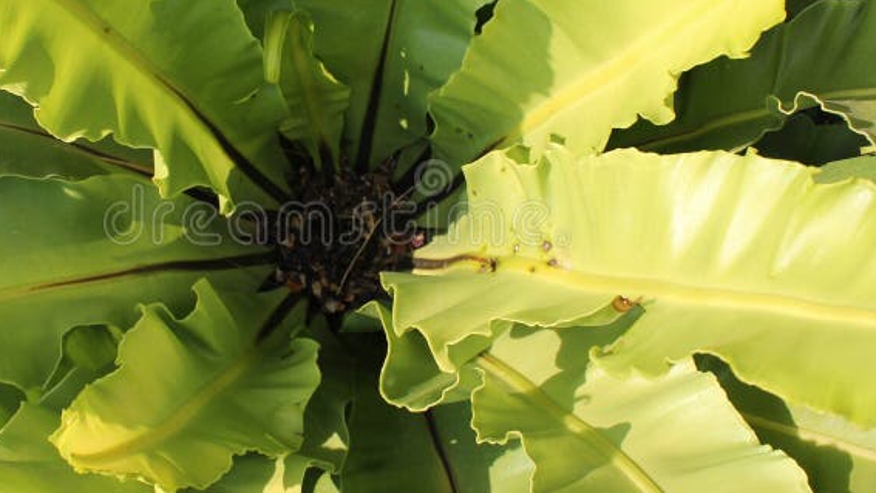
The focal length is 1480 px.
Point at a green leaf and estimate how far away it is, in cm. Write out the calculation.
Pixel: (196, 393)
Endpoints: (67, 458), (311, 340)
Size in pixels = sqrt((311 - 67)^2 + (458 - 340)^2) = 271 px
Physical size: about 16.1 cm
Depth = focal length * physical size / size in pixels = 1480 * 16.1 / 271 = 87.9 cm
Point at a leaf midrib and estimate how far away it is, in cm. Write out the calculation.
Pixel: (175, 414)
Endpoints: (82, 465), (261, 354)
Size in pixels = sqrt((261 - 82)^2 + (465 - 354)^2) = 211 px
Physical size: about 12.4 cm
Depth = focal length * physical size / size in pixels = 1480 * 12.4 / 211 = 87.0 cm
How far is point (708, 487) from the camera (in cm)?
84.4
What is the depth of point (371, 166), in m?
1.137
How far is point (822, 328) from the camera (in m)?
0.724
